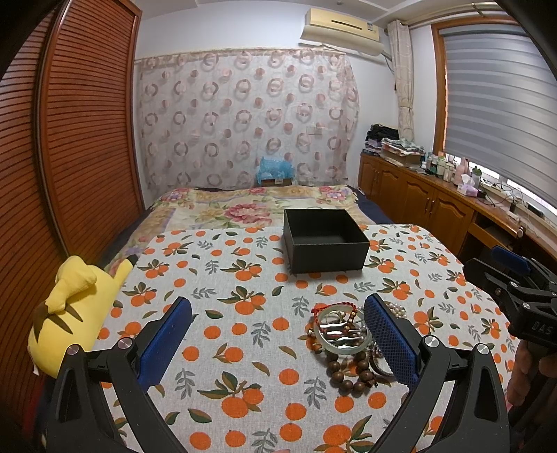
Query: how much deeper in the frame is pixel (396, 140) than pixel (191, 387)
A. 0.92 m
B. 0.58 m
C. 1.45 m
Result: C
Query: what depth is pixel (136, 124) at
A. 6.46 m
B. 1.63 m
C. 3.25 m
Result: B
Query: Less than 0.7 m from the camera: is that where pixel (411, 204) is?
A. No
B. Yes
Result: A
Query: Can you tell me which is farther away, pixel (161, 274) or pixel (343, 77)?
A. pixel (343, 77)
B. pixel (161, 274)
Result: A
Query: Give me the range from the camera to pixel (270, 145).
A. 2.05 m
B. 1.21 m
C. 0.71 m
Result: A
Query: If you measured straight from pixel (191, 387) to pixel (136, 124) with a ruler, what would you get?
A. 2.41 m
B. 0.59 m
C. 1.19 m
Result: A
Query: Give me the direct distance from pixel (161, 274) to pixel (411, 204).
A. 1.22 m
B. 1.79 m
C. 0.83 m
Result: B
